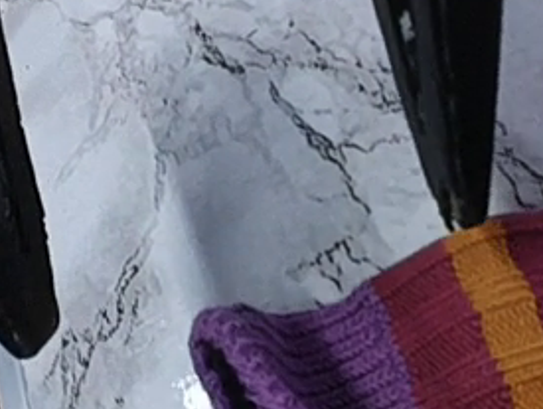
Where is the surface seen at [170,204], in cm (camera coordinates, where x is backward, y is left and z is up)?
(-15.6, 2.3, 0.0)

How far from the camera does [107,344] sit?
141 mm

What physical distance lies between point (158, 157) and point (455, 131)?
0.097m

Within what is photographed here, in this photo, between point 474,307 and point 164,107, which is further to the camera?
point 164,107

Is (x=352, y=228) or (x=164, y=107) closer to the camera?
(x=352, y=228)

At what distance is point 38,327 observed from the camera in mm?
92

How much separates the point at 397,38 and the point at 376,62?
0.060 m

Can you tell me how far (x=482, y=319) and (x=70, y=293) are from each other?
3.70 inches

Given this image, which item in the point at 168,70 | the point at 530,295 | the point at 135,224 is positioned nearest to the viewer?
the point at 530,295

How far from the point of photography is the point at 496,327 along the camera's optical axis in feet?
0.344

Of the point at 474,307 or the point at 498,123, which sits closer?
the point at 474,307

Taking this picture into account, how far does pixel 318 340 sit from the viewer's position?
4.57 inches

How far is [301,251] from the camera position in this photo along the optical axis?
0.136 m

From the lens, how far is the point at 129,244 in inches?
6.07

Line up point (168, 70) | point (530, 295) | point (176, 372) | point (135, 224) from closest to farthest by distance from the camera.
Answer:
point (530, 295), point (176, 372), point (135, 224), point (168, 70)

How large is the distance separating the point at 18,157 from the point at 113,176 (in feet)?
0.217

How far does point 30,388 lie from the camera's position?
143mm

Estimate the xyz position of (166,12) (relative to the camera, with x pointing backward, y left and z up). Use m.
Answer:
(-0.200, 0.033, 0.058)

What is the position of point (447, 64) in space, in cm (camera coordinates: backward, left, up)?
(-7.7, -2.0, 1.7)

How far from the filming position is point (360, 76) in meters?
0.157

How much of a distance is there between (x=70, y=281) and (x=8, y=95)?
61mm

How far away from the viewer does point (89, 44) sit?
0.207 metres
